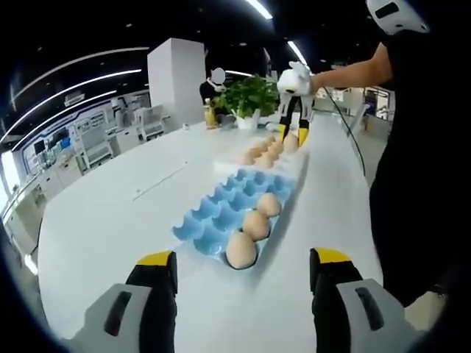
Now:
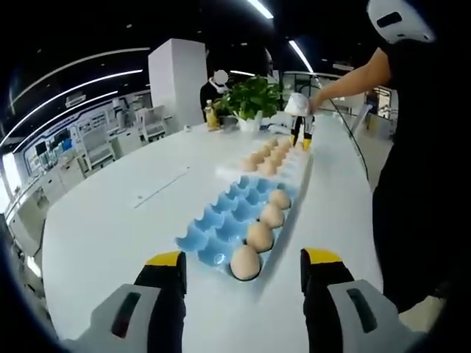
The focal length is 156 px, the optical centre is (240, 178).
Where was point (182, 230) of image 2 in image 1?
[178, 220]
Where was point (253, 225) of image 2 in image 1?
[250, 213]
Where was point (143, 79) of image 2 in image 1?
[142, 79]
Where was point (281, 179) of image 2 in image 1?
[278, 172]
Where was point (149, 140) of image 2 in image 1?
[147, 139]
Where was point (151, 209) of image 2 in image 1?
[149, 201]
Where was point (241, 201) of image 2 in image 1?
[238, 192]
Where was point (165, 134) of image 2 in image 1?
[164, 133]
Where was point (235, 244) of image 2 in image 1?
[232, 233]
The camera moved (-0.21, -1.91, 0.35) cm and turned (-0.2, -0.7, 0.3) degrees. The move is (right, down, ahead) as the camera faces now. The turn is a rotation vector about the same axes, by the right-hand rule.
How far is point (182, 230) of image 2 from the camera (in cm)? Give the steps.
Same point in image 1: (178, 220)
Lens distortion: too large to triangulate
Depth by eye ~ 28.7 cm
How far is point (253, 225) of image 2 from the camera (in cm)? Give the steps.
Same point in image 1: (250, 213)
Lens distortion: small
With the camera's turn undone = (250, 213) rotated by (0.2, 0.7, -0.3) degrees = (252, 212)
Disparity in y = 212 - 225 = -13 px
Pixels from centre = 212 - 178 = 34 px
Depth = (focal length * move down - pixels from centre * move ahead) / disparity = (156 * (-1.91) - 34 * 0.35) / (-13) = (-297.96 - 11.9) / (-13) = -309.86 / (-13) = 23.8 cm
